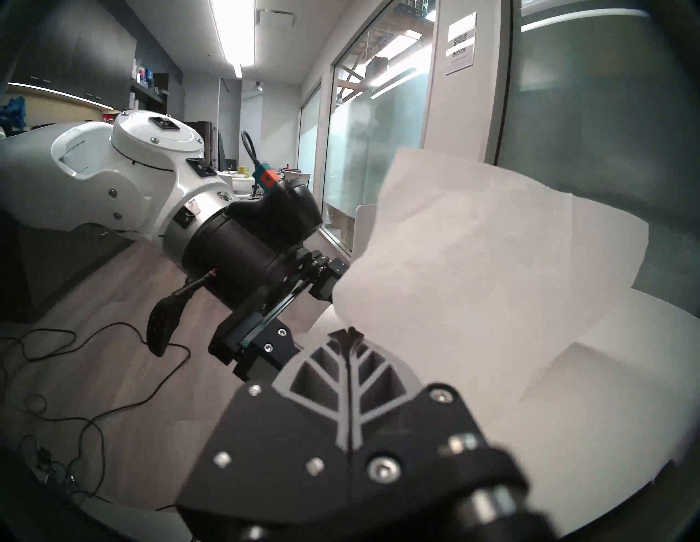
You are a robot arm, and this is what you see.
What's the range from the camera to pixel (131,296), in feet? Answer in JSON.
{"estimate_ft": 5.6}
I need the actual distance from pixel (237,224) to pixel (179,104), not the on-screen one. Report lengths in feet. Answer in JSON.
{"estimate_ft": 20.7}
Compared with pixel (481,103), is pixel (323,143) closer to the camera? Answer in JSON.
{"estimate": false}
Measure how far pixel (481,103) and pixel (323,143) are from each other. Report lengths in feet. Answer in JSON.
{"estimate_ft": 11.3}
Is the gap between the camera and pixel (590,108) smaller than 1 ft? Answer in JSON.
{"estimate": false}
Tell me how far it is between pixel (590,108) and pixel (110,347). Report lengths in feet. Answer in JSON.
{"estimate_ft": 7.6}
Looking at this photo, is pixel (110,347) or pixel (179,104) farther from where the picture was taken? Answer in JSON.
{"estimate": "pixel (179,104)"}
